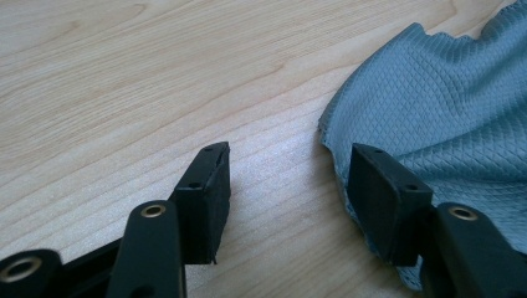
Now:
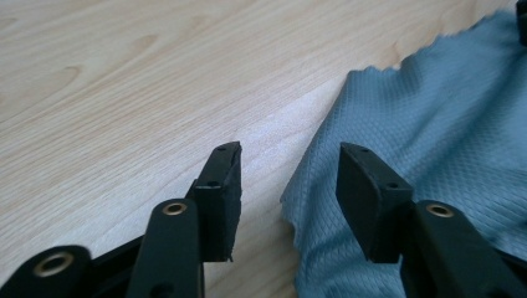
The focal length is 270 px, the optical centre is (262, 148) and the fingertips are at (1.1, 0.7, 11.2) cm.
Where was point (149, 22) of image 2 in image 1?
out of view
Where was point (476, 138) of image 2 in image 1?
out of view
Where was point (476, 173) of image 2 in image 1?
out of view
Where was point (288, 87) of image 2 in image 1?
[339, 30]
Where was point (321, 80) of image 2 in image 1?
[372, 25]
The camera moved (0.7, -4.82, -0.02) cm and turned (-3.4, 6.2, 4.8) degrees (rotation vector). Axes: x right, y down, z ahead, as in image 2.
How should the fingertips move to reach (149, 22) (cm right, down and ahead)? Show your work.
Same point in image 1: out of view, so can't triangulate
Depth by eye ≈ 18.2 cm
Right of the camera = (x − centre x) × depth ÷ focal length = (149 − 262) × 18.2 ÷ 270 = -7.6 cm
Down from the camera = (y − centre y) × depth ÷ focal length = (22 − 148) × 18.2 ÷ 270 = -8.5 cm
From the fingertips = (right, down, depth) − fingertips = (-7.6, -8.5, 18.2) − (1.1, 0.7, 11.2) = (-8.7, -9.2, 7.0) cm
Between the fingers? no
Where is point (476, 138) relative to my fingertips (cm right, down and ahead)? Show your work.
Same point in image 1: out of view, so can't triangulate
Depth by eye ≈ 14.0 cm
Right of the camera ≈ 11.3 cm
Down from the camera ≈ -0.5 cm
From the fingertips = (right, down, depth) − fingertips = (11.3, -0.5, 14.0) − (1.1, 0.7, 11.2) = (10.2, -1.2, 2.8) cm
Between the fingers? no
